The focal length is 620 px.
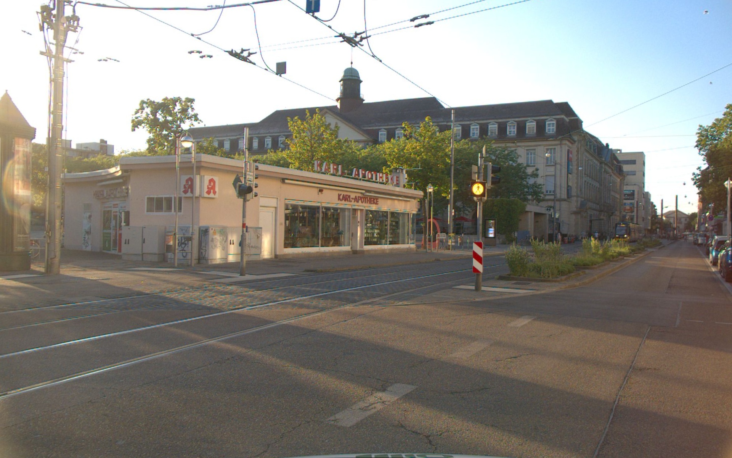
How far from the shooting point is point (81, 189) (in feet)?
110

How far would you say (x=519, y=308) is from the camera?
38.0 feet

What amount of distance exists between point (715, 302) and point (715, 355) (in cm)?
669

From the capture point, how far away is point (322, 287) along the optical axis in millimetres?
14579

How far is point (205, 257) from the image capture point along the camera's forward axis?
23713 mm

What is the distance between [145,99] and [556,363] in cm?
4150

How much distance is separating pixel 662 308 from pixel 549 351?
230 inches

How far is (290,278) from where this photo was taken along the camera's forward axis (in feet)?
56.7

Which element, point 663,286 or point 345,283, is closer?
point 345,283

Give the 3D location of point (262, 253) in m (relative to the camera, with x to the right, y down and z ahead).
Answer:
(-4.80, 1.20, 26.99)

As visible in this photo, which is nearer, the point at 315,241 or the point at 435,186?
the point at 315,241

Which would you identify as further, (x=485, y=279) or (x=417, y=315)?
(x=485, y=279)

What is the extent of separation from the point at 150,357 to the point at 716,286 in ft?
56.9

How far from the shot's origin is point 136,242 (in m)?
24.9

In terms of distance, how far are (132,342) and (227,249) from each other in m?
17.2

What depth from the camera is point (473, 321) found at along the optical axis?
32.4 feet

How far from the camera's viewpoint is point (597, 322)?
10289 millimetres

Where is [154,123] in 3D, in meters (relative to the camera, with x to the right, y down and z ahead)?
(-14.54, -6.52, 41.21)

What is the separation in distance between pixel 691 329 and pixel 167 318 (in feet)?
26.9

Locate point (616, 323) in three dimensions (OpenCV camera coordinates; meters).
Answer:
(4.05, 1.54, 10.19)

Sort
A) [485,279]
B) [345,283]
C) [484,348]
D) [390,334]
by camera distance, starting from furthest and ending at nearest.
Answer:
[485,279] → [345,283] → [390,334] → [484,348]

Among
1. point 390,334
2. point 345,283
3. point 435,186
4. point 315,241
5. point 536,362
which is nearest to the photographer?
point 536,362

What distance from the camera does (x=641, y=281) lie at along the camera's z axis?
19.4m
